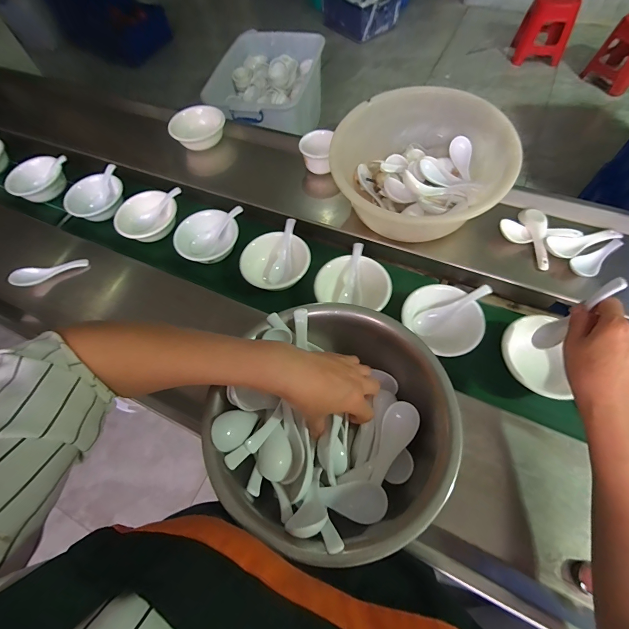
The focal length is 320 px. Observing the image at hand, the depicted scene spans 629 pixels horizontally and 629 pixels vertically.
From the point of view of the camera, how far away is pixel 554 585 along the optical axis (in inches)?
13.07

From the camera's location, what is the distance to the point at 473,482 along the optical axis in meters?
0.375

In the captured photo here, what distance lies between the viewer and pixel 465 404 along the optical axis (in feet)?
1.334

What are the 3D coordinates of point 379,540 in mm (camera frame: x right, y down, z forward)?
(54, 189, 270)

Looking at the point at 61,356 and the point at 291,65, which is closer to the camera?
the point at 61,356

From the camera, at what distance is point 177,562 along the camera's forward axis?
0.199m

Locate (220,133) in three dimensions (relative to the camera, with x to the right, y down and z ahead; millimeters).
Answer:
(-200, -385, 691)

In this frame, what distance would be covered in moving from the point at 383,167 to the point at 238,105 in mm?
1512

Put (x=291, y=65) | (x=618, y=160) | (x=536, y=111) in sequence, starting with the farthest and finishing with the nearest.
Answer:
1. (x=536, y=111)
2. (x=291, y=65)
3. (x=618, y=160)

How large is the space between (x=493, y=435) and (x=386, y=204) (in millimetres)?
377

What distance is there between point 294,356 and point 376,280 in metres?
0.258

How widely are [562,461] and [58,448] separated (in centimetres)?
49.7

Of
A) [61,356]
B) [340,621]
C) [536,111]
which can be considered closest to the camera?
[340,621]

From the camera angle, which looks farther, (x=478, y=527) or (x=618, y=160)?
(x=618, y=160)

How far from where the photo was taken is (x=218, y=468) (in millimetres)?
303

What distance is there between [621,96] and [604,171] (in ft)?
4.257

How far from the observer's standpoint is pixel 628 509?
26.1 cm

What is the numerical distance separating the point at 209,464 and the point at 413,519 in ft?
0.617

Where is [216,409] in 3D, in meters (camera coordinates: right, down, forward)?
(-0.102, 0.098, 0.337)

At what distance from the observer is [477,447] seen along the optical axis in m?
0.385

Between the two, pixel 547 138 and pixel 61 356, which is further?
pixel 547 138

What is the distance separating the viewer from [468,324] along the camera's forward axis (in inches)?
18.19

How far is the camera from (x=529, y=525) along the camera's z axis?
0.352m
